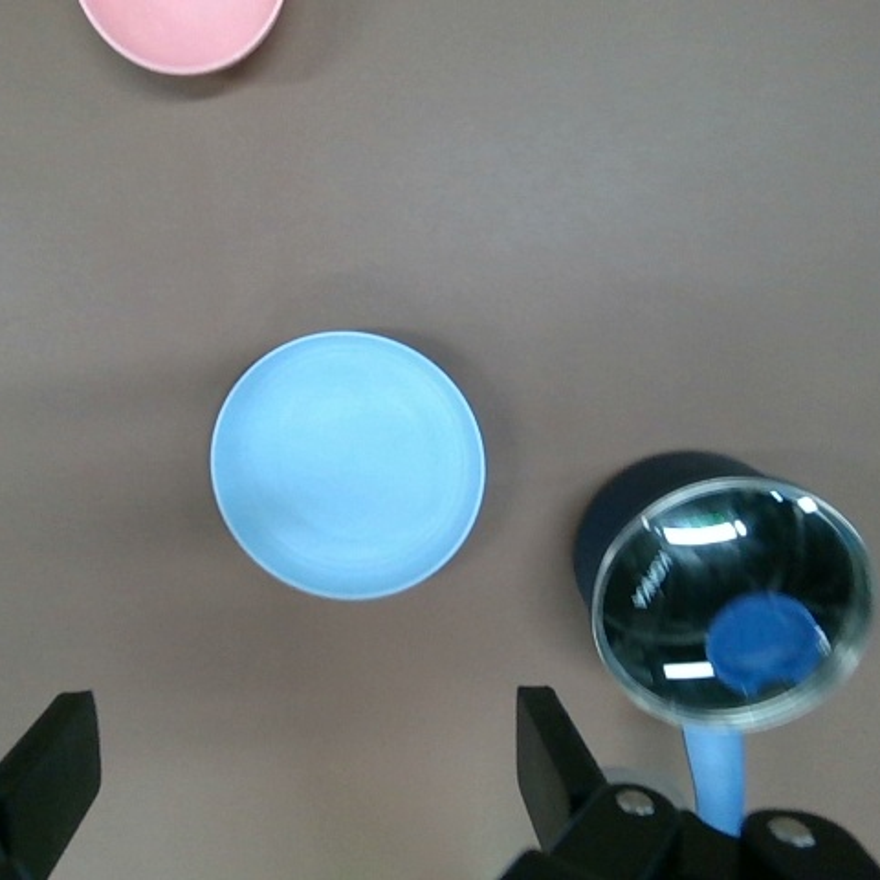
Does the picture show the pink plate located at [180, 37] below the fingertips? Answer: No.
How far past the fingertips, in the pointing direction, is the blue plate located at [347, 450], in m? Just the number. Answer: 0.363
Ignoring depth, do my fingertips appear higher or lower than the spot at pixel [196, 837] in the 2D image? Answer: Higher.
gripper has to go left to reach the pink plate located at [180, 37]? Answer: Yes.
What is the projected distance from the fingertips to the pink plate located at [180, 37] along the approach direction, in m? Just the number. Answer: 0.315
